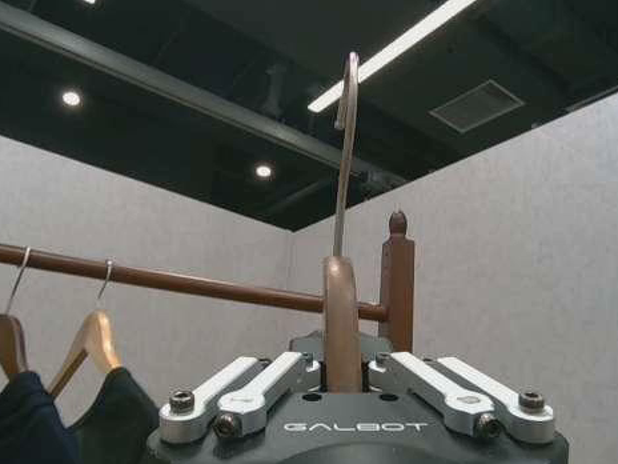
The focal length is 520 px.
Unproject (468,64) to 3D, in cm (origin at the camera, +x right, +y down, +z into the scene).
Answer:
(114.6, -120.7, 371.9)

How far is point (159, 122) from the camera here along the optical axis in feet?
19.466

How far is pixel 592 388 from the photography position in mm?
1261

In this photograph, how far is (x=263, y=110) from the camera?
15.464 ft

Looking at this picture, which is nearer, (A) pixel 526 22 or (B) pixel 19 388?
(B) pixel 19 388

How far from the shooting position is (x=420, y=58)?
12.232 feet

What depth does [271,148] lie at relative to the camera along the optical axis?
5384 mm

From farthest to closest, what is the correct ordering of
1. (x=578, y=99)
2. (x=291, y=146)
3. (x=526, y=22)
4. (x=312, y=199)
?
(x=312, y=199)
(x=291, y=146)
(x=578, y=99)
(x=526, y=22)

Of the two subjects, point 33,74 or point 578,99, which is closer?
point 578,99

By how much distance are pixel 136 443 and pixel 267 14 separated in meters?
3.468

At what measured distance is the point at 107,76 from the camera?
4919 mm

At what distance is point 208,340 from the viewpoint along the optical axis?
2.393m

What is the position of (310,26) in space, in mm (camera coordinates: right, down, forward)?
(14, -1409, 3534)

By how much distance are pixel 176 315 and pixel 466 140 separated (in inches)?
128.94

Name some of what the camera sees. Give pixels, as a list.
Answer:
- wooden hanger [341,328]
- metal hook [345,144]

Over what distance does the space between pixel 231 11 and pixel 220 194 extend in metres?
2.972

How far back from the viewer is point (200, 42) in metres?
4.473

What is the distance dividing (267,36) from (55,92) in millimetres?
2835
